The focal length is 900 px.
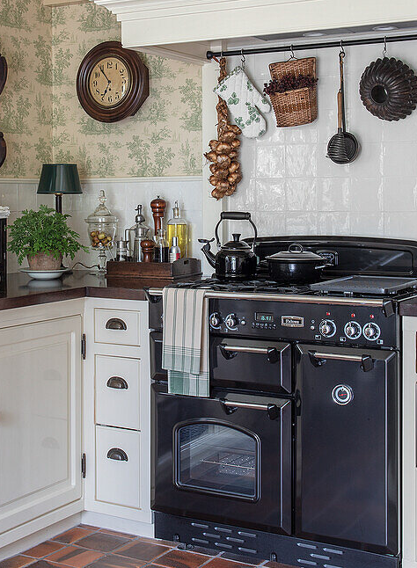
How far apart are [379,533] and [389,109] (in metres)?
1.62

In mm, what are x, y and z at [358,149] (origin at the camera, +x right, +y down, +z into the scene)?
(623, -558, 3761)

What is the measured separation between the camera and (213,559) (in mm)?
3521

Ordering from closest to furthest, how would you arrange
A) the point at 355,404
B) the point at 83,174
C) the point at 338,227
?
the point at 355,404 → the point at 338,227 → the point at 83,174

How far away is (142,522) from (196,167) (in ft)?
5.27

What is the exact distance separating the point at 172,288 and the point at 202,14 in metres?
1.07

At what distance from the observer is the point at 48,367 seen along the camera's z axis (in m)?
3.58

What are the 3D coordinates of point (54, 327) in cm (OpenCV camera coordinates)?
(-61, 17, 360)

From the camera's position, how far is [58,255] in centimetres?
399

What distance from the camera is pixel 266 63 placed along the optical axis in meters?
3.94

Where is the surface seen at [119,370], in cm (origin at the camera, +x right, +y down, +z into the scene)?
(-37, 35, 371)

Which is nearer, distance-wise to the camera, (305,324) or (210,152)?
(305,324)

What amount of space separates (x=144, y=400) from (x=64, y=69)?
191cm

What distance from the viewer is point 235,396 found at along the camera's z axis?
3387mm

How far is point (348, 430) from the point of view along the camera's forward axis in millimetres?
3220

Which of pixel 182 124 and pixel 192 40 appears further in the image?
pixel 182 124

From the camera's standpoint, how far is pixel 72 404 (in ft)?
12.2

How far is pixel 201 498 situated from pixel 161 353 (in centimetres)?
57

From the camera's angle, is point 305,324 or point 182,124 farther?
point 182,124

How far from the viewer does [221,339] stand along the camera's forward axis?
134 inches

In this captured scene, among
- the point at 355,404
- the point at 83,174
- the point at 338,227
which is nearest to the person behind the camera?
the point at 355,404

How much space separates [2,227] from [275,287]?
1.33 metres

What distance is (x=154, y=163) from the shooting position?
4357mm
